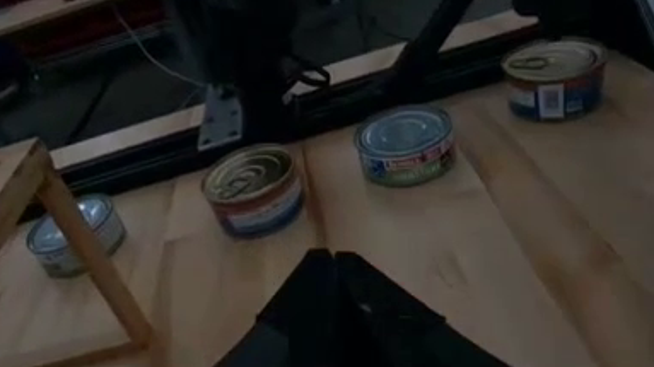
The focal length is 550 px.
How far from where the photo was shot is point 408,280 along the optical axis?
38.2 centimetres

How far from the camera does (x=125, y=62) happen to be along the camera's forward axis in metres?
3.69

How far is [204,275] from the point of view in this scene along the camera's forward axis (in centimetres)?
44.5

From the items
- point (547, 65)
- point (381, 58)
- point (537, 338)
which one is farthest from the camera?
point (381, 58)

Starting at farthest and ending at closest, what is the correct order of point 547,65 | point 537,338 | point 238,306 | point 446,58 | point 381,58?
1. point 381,58
2. point 446,58
3. point 547,65
4. point 238,306
5. point 537,338

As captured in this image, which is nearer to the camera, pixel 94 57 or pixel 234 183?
pixel 234 183

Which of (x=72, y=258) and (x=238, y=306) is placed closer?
(x=238, y=306)

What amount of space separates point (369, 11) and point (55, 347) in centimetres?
316.6

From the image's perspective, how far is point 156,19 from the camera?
3.33 meters

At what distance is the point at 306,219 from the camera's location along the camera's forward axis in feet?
1.55

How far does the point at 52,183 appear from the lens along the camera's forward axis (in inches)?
12.67

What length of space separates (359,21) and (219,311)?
9.940 ft

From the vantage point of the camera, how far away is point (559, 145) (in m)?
0.47

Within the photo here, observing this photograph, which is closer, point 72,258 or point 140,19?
point 72,258

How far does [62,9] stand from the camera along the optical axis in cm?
266.1

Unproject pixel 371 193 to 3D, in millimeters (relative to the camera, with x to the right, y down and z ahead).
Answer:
(37, 9, 480)

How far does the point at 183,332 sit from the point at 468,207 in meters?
0.23

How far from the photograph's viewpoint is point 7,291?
0.50m

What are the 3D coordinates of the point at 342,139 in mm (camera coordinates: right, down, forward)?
(15, -45, 572)

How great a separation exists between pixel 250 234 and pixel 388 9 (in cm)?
306.6

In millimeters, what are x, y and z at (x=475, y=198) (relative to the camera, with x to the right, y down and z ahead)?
(114, 12, 437)

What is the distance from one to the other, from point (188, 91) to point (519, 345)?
3120 mm

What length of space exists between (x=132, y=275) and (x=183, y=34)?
111.96 inches
